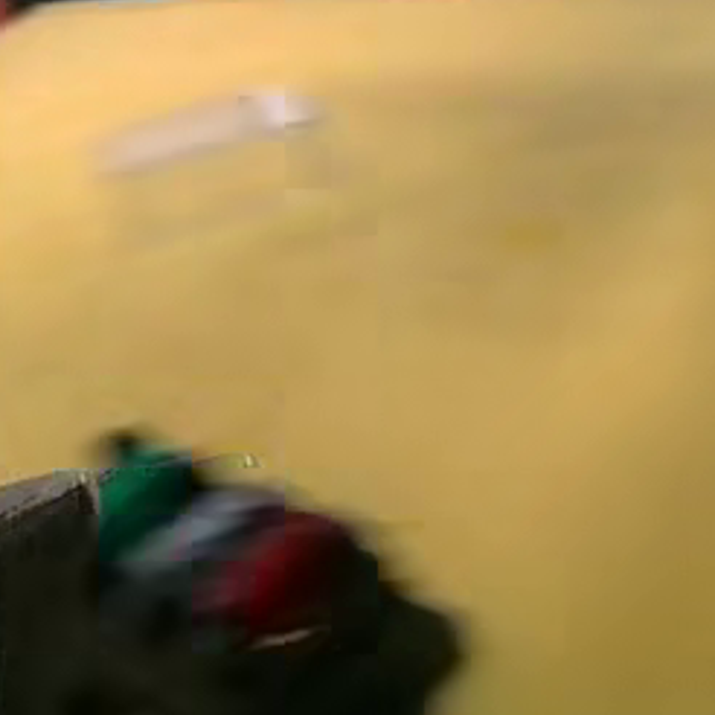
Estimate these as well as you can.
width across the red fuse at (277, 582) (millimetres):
13
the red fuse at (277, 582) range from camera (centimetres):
15
